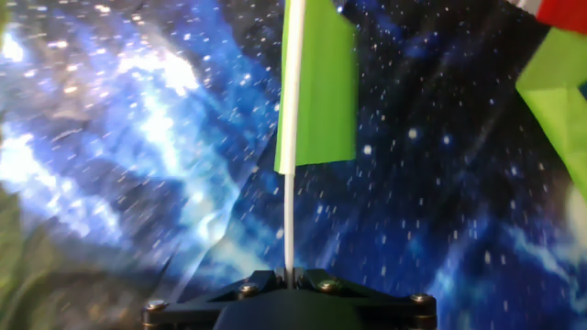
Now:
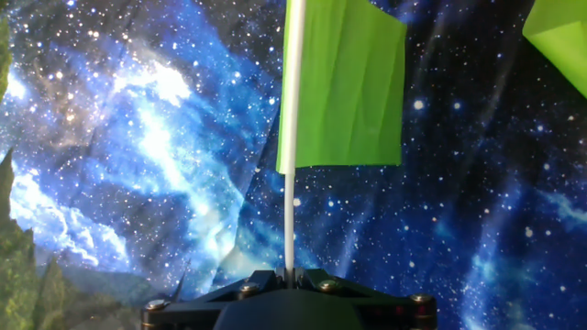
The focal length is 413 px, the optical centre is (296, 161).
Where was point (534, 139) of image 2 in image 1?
[506, 180]
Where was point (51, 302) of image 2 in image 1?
[35, 265]
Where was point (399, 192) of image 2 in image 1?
[382, 209]
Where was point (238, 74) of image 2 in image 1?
[247, 76]
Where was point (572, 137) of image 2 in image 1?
[538, 183]
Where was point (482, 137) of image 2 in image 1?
[464, 171]
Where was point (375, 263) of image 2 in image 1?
[351, 268]
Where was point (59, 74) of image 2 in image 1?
[62, 43]
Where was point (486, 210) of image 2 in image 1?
[455, 234]
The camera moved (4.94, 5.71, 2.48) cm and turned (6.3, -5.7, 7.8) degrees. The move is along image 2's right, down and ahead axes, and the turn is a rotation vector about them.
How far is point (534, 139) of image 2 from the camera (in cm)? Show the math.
Match in image 1: (506, 180)
Lens distortion: small
Without the rotation = (506, 180) rotated by (-6.3, 5.7, -7.8) degrees = (566, 195)
Shift in y = 195 - 139 = 56 px
Pixels from centre = 195 - 161 = 34 px
Depth = (focal length · move down - pixels from centre · move ahead) / shift = (413 · 5.71 - 34 · 2.48) / 56 = (2358.23 - 84.32) / 56 = 2273.91 / 56 = 40.6 cm
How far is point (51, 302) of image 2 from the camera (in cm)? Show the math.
Match in image 1: (35, 265)
Lens distortion: small
Without the rotation = (35, 265) rotated by (-6.3, 5.7, -7.8) degrees = (100, 339)
Shift in x = 100 - 51 = 49 px
Pixels from centre = 100 - 296 = -196 px
Depth = (focal length · move right - pixels from centre · move ahead) / shift = (413 · 4.94 - (-196) · 2.48) / 49 = (2040.22 - (-486.08)) / 49 = 2526.3 / 49 = 51.6 cm
